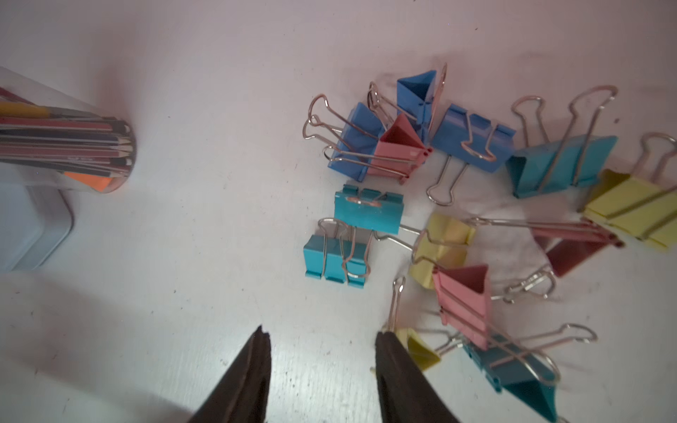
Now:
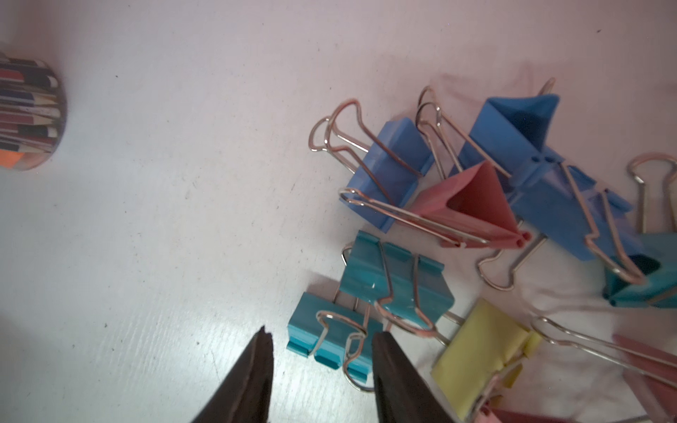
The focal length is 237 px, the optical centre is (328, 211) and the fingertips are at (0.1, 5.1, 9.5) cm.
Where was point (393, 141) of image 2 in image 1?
[353, 118]
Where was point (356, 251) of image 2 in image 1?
[341, 191]
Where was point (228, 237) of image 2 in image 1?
[256, 209]
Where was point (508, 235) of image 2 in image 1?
[419, 151]
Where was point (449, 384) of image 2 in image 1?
[419, 273]
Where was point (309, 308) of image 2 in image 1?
[317, 241]
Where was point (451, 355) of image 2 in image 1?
[417, 253]
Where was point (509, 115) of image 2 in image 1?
[411, 87]
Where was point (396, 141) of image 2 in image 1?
[355, 117]
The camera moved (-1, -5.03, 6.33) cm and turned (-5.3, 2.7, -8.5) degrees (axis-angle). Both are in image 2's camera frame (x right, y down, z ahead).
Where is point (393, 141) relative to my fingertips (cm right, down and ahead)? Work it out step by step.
In image 1: (353, 118)
Lens distortion: small, but non-square pixels can throw off triangulation
Depth by eye ~ 11.4 cm
Right of the camera ~ 3.1 cm
Down from the camera ~ -3.2 cm
Offset = (right, down, depth) - fingertips = (3.1, -3.2, 11.4) - (0.1, 5.1, 9.5) = (3.0, -8.3, 1.9) cm
If I closed now, would that point be between the fingertips? no
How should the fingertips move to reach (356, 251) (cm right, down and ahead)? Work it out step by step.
In image 1: (341, 191)
Lens distortion: small
With the camera's turn undone = (341, 191) rotated by (5.3, -2.7, 8.5) degrees = (334, 170)
Parallax in y = 170 - 251 = -81 px
Pixels from centre = 170 - 211 = -41 px
Depth = (focal length * move down - pixels from centre * move ahead) / parallax = (237 * (-5.03) - (-41) * 6.33) / (-81) = (-1192.11 - (-259.53)) / (-81) = -932.58 / (-81) = 11.5 cm
Right of the camera = (x - centre x) * depth / focal length = (356 - 328) * 11.5 / 237 = 1.4 cm
Down from the camera = (y - centre y) * depth / focal length = (251 - 211) * 11.5 / 237 = 1.9 cm
Offset = (right, down, depth) - fingertips = (1.4, 1.9, 11.5) - (0.1, 5.1, 9.5) = (1.3, -3.2, 2.0) cm
If I closed now, would that point be between the fingertips? no
